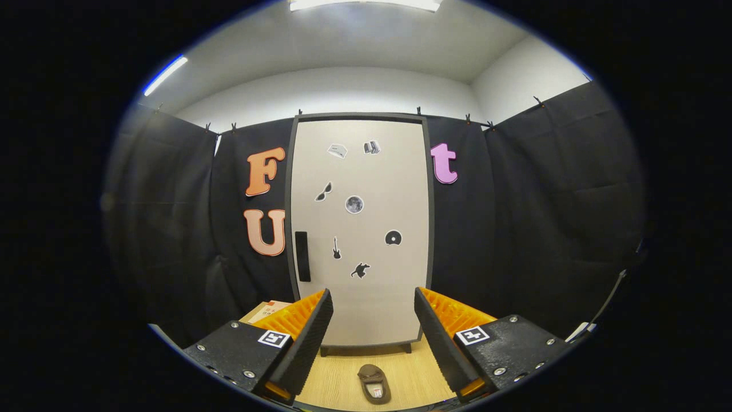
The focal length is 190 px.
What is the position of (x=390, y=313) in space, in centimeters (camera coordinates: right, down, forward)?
(5.2, 31.8, 45.1)

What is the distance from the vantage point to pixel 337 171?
0.435 metres

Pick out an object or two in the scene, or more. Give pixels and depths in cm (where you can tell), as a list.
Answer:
- wood floor (337, 384)
- shoe (374, 384)
- cabinet (360, 229): 44.0 cm
- cardboard box (266, 312)

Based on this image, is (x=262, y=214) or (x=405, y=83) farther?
(x=405, y=83)

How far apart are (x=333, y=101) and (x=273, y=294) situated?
1.602m

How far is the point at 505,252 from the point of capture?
87.6 centimetres

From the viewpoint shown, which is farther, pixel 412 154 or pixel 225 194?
pixel 225 194

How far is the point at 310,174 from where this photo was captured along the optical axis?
0.429 metres

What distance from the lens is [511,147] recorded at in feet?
2.635

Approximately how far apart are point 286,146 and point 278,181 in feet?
0.859

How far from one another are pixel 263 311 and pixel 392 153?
0.883 metres

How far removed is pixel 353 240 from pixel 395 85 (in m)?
1.496

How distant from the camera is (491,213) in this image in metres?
0.964

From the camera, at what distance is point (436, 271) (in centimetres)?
106.5

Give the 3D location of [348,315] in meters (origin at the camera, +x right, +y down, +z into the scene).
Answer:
(-0.062, 0.319, 0.439)

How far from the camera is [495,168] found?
95.3 centimetres

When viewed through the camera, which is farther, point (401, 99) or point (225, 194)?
point (401, 99)

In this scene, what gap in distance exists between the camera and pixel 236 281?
0.948 meters
